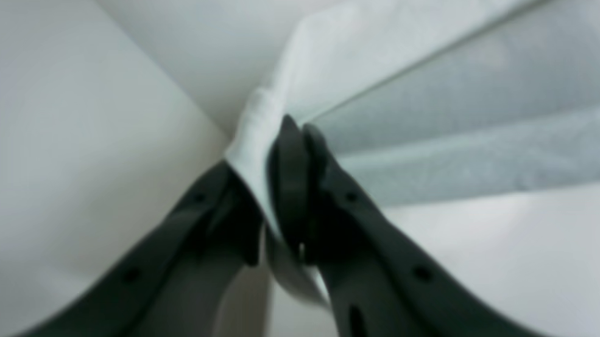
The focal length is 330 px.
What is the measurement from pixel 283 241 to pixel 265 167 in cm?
2.3

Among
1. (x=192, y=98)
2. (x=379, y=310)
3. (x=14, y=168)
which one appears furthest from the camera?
(x=192, y=98)

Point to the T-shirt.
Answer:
[432, 53]

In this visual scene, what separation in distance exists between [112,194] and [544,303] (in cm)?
60.2

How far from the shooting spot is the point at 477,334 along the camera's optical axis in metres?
0.053

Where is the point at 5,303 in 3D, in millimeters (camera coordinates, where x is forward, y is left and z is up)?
(373, 353, -163)

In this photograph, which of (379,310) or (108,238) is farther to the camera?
(108,238)

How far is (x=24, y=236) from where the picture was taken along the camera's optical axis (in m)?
0.399

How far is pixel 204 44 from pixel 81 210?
337 mm

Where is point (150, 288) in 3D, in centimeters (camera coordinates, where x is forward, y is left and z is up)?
(5.8, 2.7, -2.2)

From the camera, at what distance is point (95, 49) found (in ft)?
1.720

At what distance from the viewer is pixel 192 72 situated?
0.630m

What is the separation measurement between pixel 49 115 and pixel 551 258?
2.261 feet

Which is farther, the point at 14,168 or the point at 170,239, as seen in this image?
the point at 14,168

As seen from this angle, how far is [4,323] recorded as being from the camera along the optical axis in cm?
37.0

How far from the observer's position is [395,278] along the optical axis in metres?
0.063

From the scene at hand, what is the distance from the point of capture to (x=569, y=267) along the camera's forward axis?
1.339 ft

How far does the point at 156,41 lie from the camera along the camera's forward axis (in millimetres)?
585
